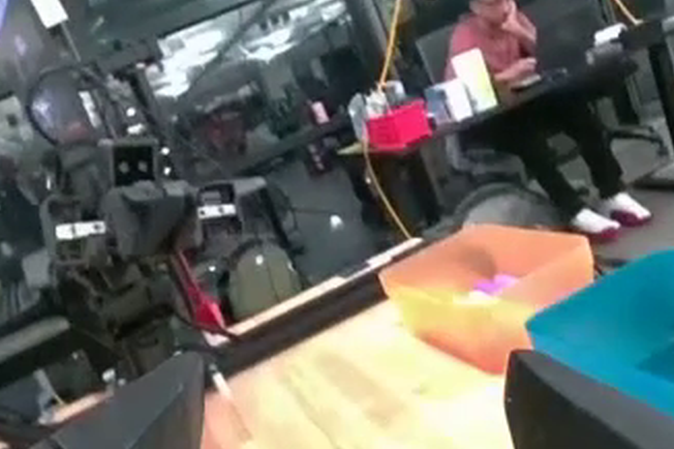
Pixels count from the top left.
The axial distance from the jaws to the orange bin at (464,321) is 39.1 centimeters.
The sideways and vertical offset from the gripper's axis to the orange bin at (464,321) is 12.1 centimeters right and 17.6 centimeters down.
